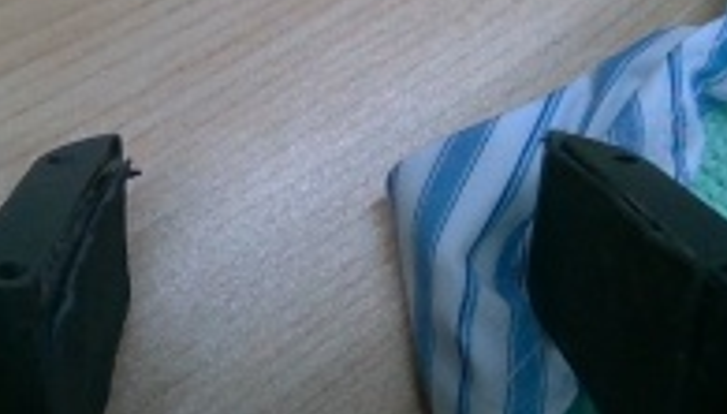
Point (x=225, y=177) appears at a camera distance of 5 inches.
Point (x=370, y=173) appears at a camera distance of 5 inches.
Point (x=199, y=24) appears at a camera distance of 5 inches.
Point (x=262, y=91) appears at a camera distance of 5 inches.
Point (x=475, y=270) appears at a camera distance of 4 inches.
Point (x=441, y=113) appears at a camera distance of 5 inches.
